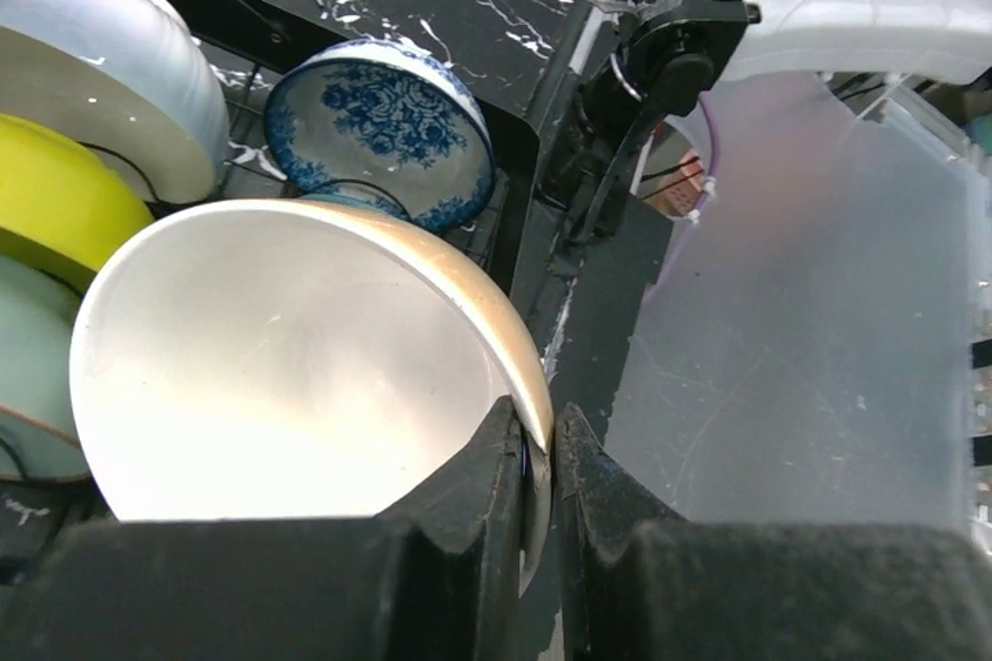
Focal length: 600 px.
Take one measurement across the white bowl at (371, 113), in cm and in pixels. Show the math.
Real size ≈ 11.0 cm
Edge pixels: (272, 92), (492, 160)
Size in the image = √((492 − 272)² + (160 − 92)²) = 230 px
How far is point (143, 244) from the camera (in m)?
0.121
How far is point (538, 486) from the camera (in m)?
0.115
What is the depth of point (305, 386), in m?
0.167
